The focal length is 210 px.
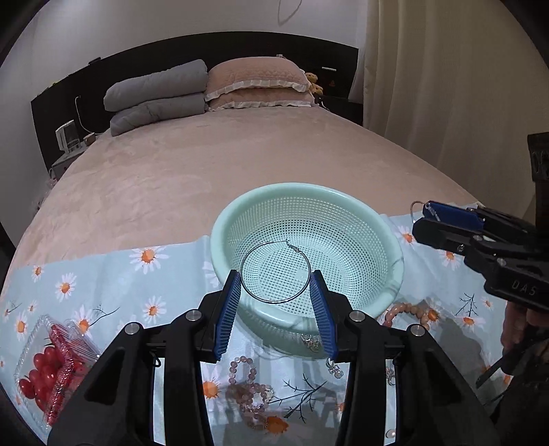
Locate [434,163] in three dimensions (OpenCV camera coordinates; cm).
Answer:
(100.6, -37.3, 99.7)

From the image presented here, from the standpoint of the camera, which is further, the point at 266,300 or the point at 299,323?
the point at 266,300

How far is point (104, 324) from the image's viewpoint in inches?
7.08

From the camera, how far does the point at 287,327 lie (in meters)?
0.14

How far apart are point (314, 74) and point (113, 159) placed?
5.302 ft

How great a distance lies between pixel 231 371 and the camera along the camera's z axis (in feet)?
0.55

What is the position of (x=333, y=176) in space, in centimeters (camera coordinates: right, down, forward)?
(13.7, -10.7, 46.5)

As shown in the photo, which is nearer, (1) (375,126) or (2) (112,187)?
(2) (112,187)

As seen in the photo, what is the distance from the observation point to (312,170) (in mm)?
484

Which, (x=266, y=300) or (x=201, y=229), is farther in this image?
(x=201, y=229)

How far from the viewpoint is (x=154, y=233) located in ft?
1.00

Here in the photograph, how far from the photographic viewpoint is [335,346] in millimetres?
66

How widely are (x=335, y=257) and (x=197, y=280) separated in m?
0.19

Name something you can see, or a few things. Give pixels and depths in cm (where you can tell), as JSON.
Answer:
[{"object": "mint green mesh basket", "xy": [363, 209]}, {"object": "daisy cloth", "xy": [103, 271], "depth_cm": 23.9}, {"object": "pink bead bracelet", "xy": [252, 390]}, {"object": "large silver hoop earring", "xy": [247, 286]}]

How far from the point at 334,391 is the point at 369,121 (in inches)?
68.58

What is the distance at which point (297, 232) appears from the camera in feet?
1.05

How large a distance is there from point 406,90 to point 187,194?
1503 millimetres

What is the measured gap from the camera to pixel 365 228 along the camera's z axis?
0.26 meters
